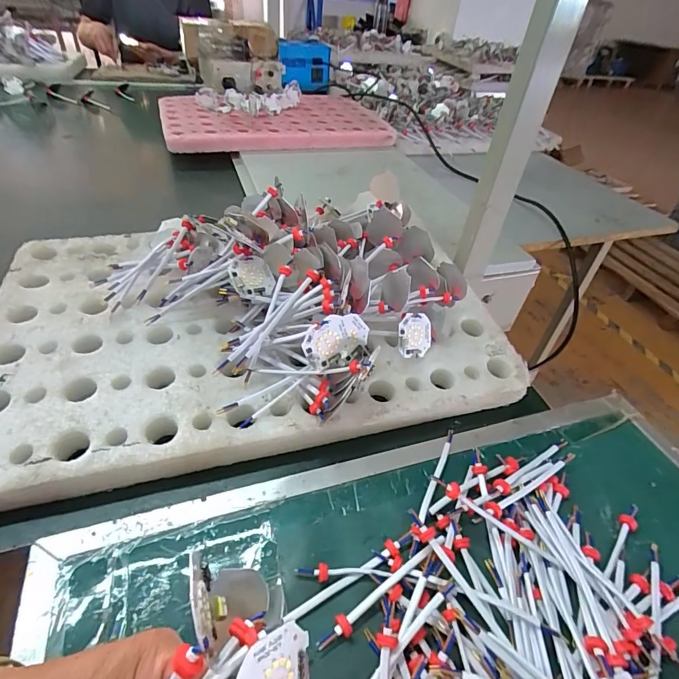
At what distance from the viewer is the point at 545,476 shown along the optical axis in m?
0.374

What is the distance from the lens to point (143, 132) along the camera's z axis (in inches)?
50.84

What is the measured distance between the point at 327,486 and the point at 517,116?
0.437 meters

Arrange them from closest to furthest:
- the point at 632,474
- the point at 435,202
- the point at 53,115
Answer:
the point at 632,474, the point at 435,202, the point at 53,115

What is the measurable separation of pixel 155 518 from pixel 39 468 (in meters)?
0.099

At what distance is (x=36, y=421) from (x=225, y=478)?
16.7 cm

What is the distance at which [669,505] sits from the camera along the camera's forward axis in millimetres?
382

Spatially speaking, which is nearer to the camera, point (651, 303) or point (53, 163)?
point (53, 163)

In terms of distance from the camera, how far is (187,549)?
1.022 ft

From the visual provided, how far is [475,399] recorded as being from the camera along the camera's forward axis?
1.381 ft

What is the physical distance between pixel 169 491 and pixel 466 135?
3.894 ft

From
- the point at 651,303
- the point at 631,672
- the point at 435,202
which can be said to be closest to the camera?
the point at 631,672

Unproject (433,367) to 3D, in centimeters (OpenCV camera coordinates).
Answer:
(10.2, 3.1, 44.0)

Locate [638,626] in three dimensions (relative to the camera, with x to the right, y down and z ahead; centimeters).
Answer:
(20.7, 19.9, 28.1)

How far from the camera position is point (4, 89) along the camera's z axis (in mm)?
1203

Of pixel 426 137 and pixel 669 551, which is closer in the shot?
pixel 669 551

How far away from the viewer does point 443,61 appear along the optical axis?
2070 mm

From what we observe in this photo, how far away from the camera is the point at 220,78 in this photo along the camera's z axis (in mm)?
1220

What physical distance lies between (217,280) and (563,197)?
986 millimetres

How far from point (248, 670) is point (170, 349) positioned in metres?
0.314

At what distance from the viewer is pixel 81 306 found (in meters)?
0.455

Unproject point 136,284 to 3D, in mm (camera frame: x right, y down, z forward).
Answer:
(-247, -66, 492)

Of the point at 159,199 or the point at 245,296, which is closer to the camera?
the point at 245,296
